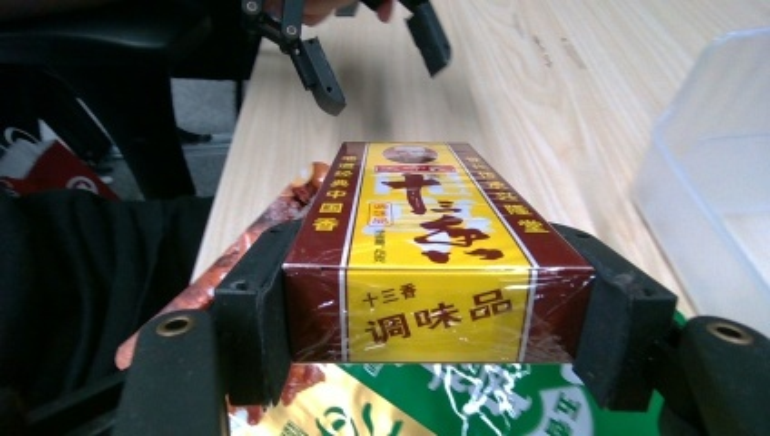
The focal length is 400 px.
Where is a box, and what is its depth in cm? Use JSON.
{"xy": [436, 277], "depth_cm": 7.5}
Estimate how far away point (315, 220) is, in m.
0.095
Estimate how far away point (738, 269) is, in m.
0.163
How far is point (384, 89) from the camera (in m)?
0.332
